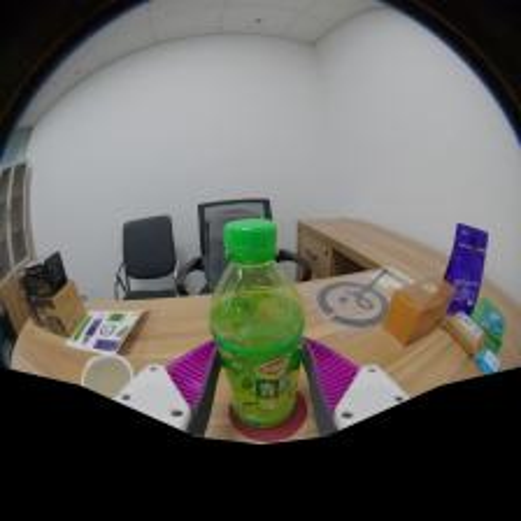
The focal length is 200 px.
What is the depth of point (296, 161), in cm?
143.2
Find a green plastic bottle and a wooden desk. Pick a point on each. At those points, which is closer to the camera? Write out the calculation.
Green plastic bottle: pixel (257, 326), depth ≈ 10.4 cm
Wooden desk: pixel (384, 350), depth ≈ 24.5 cm
Compare the depths: 10.4 < 24.5
Answer: green plastic bottle
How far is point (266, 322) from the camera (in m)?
0.10
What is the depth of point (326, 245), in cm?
89.7
